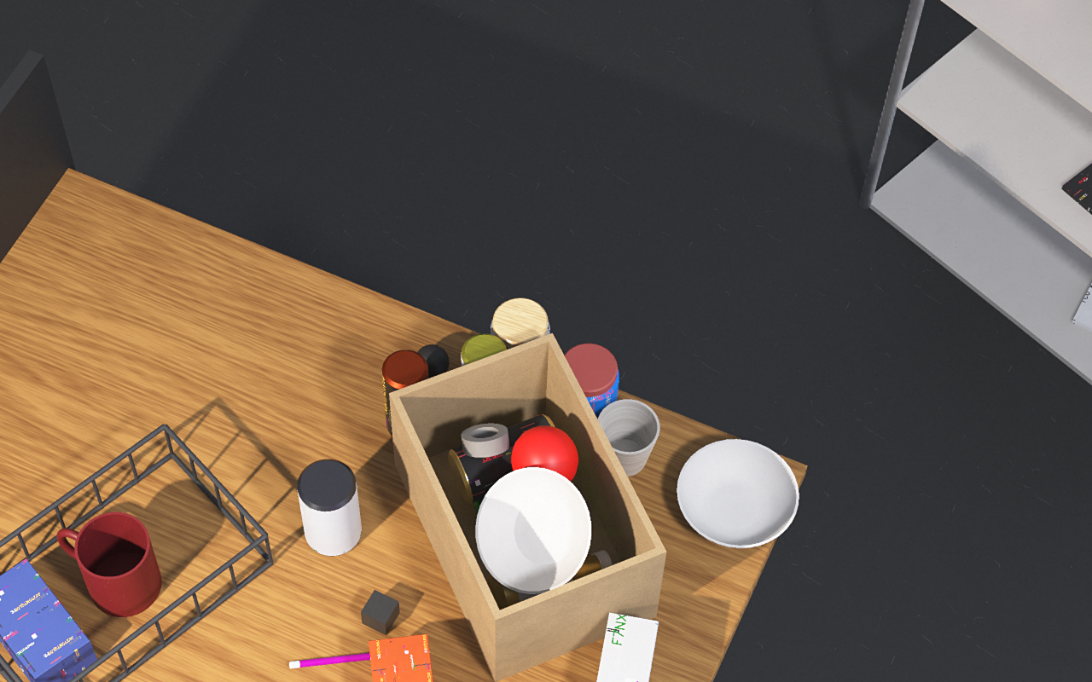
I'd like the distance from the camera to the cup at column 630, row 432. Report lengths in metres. 2.57
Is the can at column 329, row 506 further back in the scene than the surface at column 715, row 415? no
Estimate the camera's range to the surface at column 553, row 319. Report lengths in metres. 3.45
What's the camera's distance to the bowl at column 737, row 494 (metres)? 2.54
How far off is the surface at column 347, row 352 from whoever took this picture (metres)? 2.64
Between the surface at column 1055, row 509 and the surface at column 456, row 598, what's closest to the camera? surface at column 456, row 598
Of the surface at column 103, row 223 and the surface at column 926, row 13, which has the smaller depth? surface at column 103, row 223
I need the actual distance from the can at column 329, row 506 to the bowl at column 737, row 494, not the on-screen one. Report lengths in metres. 0.49
